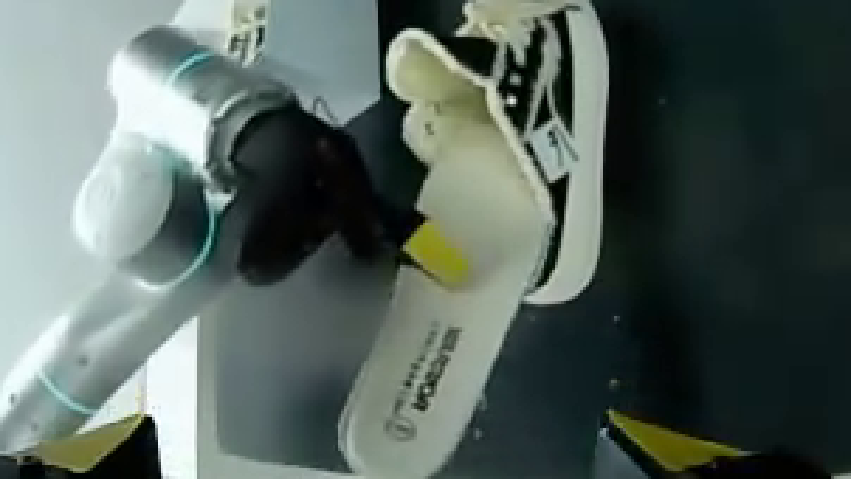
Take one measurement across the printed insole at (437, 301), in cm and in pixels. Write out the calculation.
Physical span: about 6.8 cm
Opposite edges: (396, 287), (507, 326)
Span in the image = sqrt((507 - 396)^2 + (326 - 287)^2) = 118 px
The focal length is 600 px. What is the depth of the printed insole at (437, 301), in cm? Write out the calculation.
Depth = focal length * physical span / span in the image = 600 * 6.8 / 118 = 34.6 cm
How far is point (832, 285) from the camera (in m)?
0.25
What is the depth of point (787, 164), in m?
0.28
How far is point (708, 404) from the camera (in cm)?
29.5
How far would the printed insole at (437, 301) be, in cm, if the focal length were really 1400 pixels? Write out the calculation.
Depth = focal length * physical span / span in the image = 1400 * 6.8 / 118 = 80.7 cm
